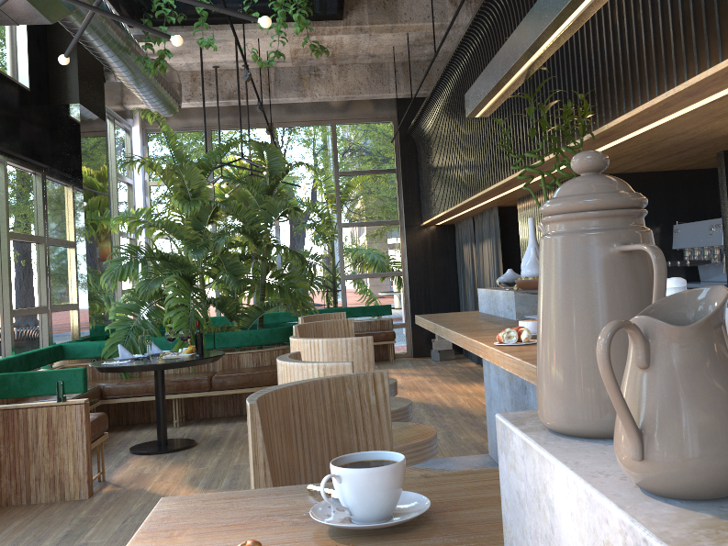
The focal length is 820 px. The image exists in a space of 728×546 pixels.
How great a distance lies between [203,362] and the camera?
6687 mm

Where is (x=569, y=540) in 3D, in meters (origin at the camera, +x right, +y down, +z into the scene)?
(0.14, 0.18, 0.56)

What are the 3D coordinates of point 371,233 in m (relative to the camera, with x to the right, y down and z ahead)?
(0.12, -0.63, 12.81)

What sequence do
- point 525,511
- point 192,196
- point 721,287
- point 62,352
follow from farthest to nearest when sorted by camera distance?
point 192,196, point 62,352, point 525,511, point 721,287

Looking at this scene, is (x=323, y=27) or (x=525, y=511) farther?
(x=323, y=27)

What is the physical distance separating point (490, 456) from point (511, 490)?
4570 mm

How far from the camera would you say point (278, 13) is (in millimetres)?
7658

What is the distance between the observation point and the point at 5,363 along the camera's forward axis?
682cm

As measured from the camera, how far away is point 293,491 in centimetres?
114

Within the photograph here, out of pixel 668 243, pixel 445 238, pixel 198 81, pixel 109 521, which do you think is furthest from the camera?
pixel 445 238

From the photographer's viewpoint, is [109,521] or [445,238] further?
[445,238]

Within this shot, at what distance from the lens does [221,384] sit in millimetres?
7872

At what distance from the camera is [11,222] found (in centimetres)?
763

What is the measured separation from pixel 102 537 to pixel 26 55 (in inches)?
199

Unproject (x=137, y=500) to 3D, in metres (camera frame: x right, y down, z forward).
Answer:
(-1.43, 1.44, 5.32)

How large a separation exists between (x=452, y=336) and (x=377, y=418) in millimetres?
1988

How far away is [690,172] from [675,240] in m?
0.64

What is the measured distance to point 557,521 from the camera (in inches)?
23.1

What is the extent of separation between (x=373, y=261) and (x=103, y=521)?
8.24 meters

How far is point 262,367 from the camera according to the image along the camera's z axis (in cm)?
829

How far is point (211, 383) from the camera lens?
25.9ft

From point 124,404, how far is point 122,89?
5357 mm
